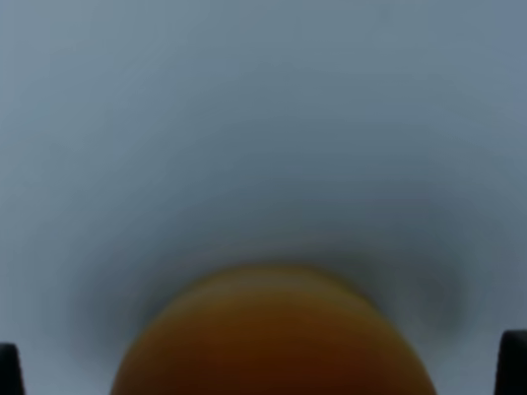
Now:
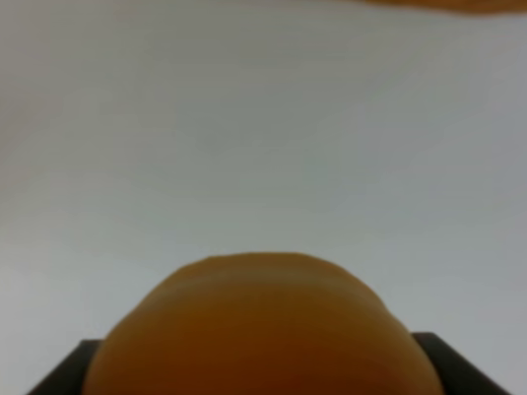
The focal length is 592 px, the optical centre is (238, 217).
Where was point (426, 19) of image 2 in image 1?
out of view
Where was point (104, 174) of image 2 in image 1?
out of view
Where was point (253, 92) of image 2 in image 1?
out of view
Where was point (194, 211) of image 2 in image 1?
out of view
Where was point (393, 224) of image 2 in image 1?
out of view
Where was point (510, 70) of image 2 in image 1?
out of view
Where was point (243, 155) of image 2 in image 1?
out of view
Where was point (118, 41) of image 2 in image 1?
out of view
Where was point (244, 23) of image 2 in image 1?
out of view
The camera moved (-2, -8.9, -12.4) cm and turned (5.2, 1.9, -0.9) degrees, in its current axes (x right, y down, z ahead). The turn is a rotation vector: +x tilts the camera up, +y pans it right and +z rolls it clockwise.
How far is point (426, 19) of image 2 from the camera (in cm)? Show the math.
In image 1: out of view, so can't triangulate
Depth by eye ≈ 23.2 cm
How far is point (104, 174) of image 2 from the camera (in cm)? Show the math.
In image 1: out of view, so can't triangulate
Depth by eye ≈ 23.9 cm
